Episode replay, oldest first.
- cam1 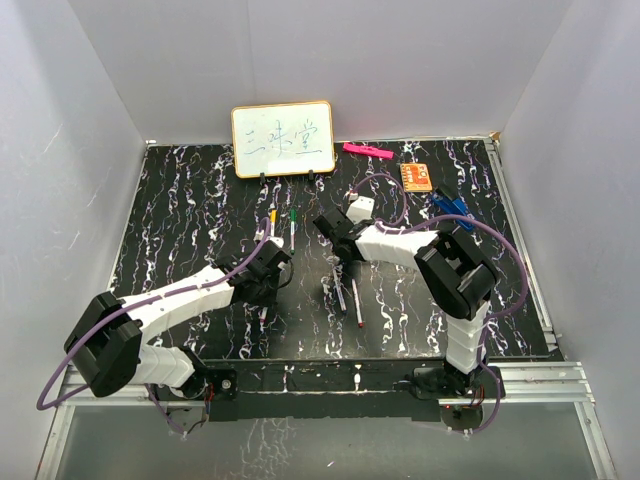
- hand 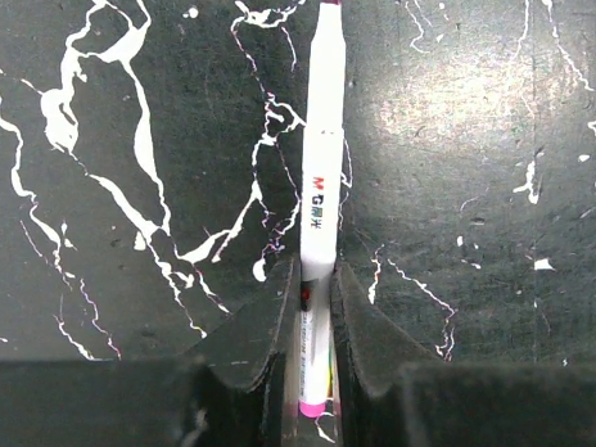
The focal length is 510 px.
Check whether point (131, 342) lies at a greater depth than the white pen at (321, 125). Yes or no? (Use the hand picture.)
yes
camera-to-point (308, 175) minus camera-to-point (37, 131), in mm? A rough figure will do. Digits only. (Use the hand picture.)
-42
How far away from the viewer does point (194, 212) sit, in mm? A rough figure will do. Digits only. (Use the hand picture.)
180
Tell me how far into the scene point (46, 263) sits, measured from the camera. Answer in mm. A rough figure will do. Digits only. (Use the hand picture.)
192
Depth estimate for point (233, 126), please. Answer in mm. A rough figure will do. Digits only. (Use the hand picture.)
166
